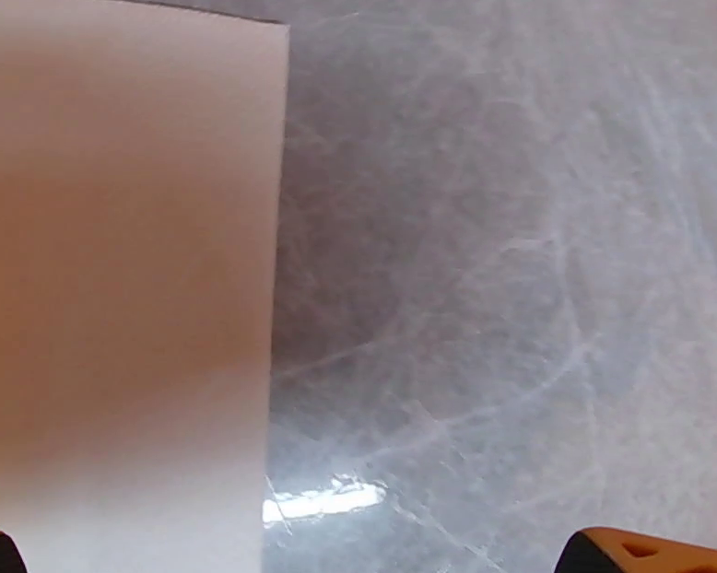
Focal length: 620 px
distant one of point (x=45, y=200), point (x=667, y=113)	Point (x=667, y=113)
d(point (x=45, y=200), point (x=26, y=414))	4cm
point (x=282, y=405)–point (x=580, y=274) distance	10cm
farther item, point (x=282, y=405) vs point (x=604, y=446)	Point (x=604, y=446)
depth of point (x=580, y=274)	18cm
point (x=581, y=430) depth from viewpoint	19cm
camera depth of point (x=26, y=414)	10cm
